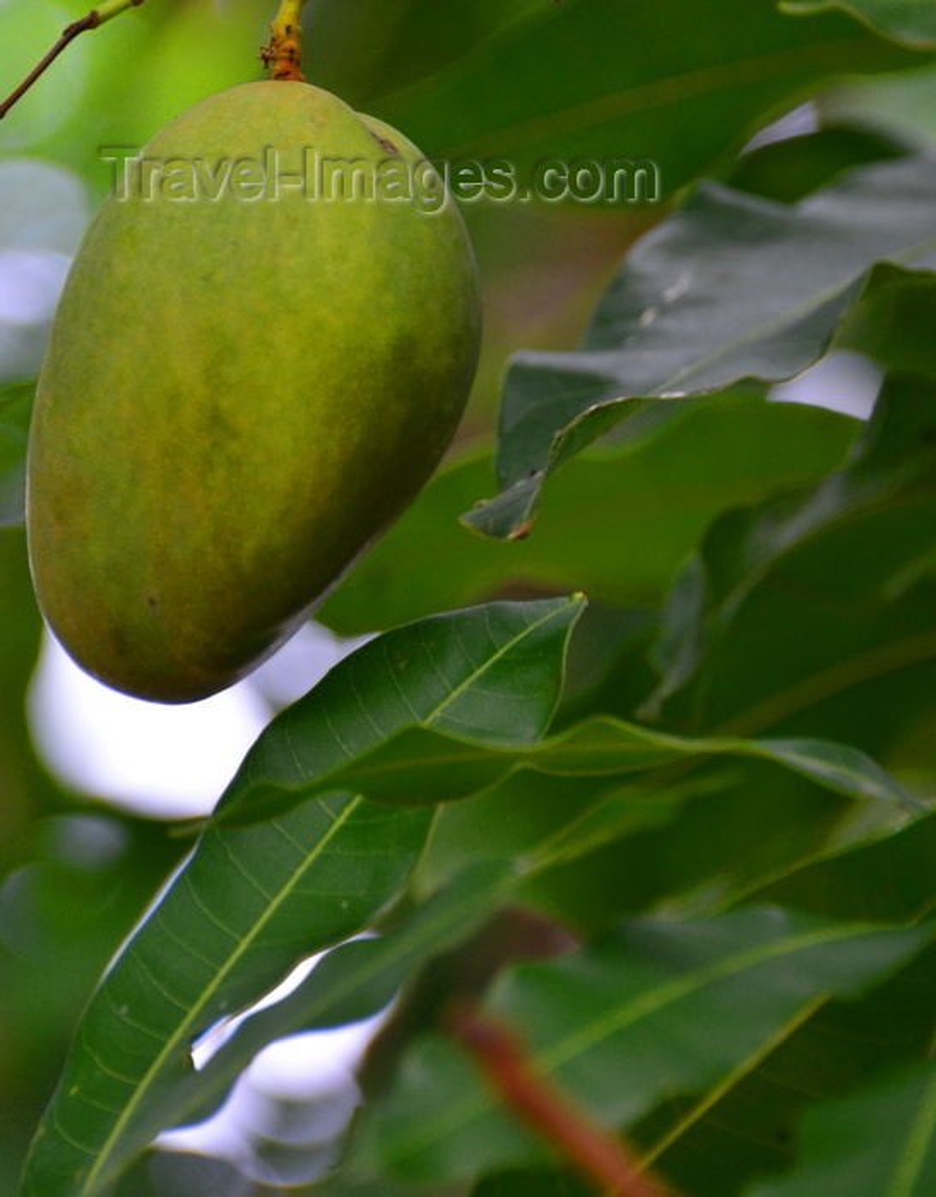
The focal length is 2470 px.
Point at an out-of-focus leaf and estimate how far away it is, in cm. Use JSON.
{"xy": [560, 754], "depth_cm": 46.9}
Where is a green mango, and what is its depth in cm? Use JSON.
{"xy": [243, 385], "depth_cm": 46.7}
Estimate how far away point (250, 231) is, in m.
0.472
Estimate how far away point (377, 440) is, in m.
0.480
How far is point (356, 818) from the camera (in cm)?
51.7
